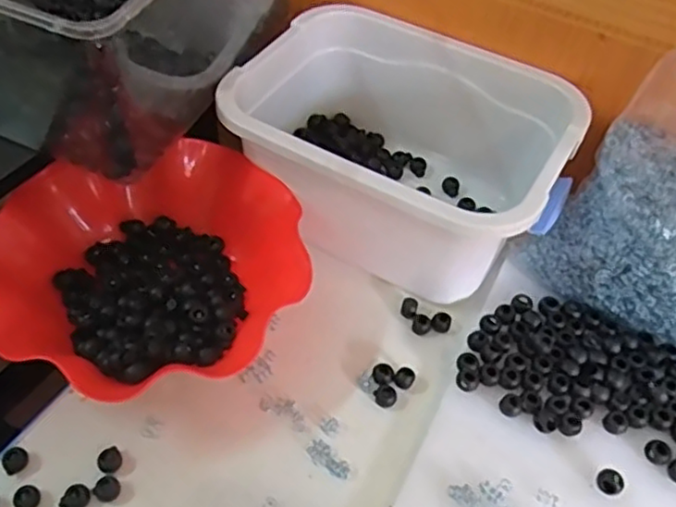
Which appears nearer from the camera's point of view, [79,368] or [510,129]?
[79,368]

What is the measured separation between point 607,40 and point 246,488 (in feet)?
1.345

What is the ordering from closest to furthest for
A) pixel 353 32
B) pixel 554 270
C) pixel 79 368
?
pixel 79 368, pixel 554 270, pixel 353 32

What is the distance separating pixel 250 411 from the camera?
458 mm

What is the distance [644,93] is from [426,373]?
25.5 cm

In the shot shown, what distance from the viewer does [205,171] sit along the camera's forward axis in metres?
0.530

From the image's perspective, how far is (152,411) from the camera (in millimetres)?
453

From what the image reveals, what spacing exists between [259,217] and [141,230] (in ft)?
0.337

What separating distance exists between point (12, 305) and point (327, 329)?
229 mm

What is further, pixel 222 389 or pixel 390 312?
pixel 390 312

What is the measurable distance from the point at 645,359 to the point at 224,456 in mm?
306

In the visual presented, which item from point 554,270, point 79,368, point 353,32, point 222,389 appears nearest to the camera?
point 79,368

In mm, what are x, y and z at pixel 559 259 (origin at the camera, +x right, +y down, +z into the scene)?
(166, 5, 506)

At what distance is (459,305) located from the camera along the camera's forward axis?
0.524 meters

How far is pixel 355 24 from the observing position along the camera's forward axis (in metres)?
0.570

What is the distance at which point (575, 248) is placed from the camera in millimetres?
497

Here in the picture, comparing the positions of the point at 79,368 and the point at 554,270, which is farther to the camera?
the point at 554,270

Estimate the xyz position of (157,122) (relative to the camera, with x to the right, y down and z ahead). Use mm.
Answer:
(-126, -91, 454)

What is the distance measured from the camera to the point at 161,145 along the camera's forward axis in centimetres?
46.4

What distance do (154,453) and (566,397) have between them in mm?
283

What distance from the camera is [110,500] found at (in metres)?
0.412

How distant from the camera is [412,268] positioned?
508mm

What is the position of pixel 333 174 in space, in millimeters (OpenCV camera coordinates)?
(-3, -54, 454)
